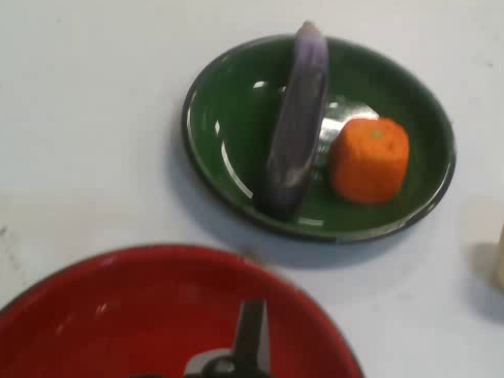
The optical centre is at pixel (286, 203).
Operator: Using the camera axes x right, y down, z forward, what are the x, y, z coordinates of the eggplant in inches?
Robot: 0.2, -1.8, 18.8
